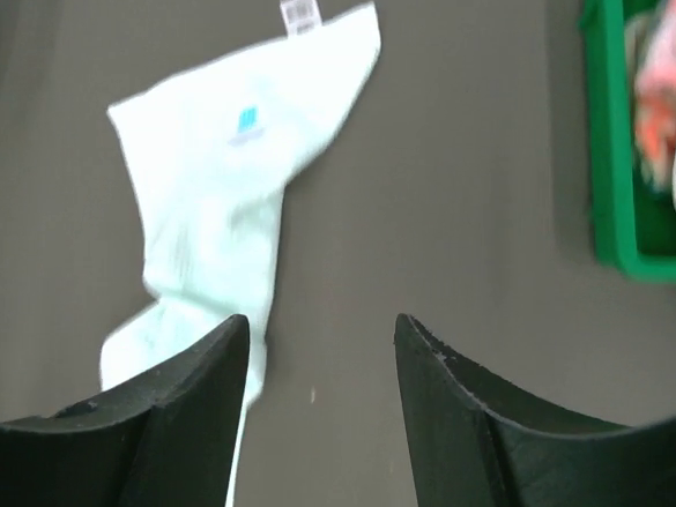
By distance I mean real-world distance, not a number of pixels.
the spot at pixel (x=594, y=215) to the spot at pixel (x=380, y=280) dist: 164 mm.
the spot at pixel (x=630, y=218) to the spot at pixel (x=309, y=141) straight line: 227 mm.
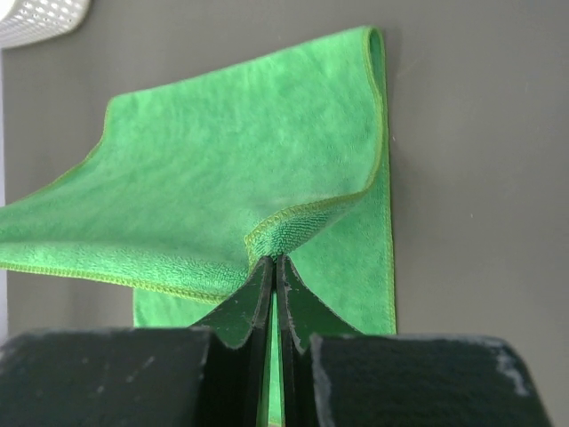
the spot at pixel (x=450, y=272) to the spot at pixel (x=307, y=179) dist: 119 mm.
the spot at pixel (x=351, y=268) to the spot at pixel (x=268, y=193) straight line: 86 mm.
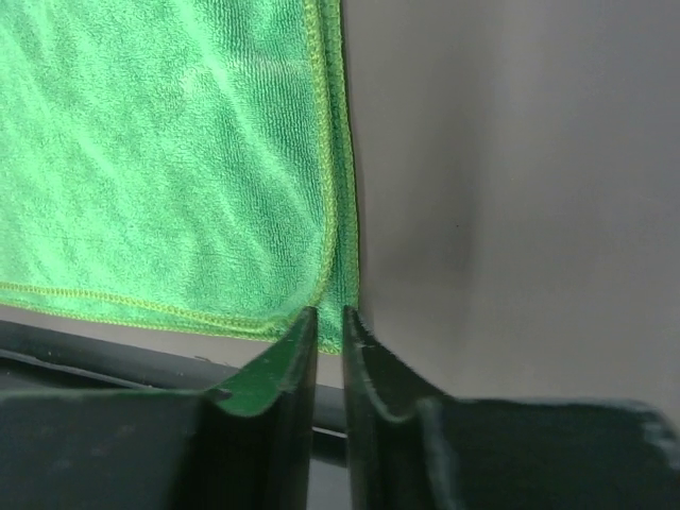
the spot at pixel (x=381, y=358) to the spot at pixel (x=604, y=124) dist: 93 mm.
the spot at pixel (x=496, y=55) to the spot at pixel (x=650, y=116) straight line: 45 mm.
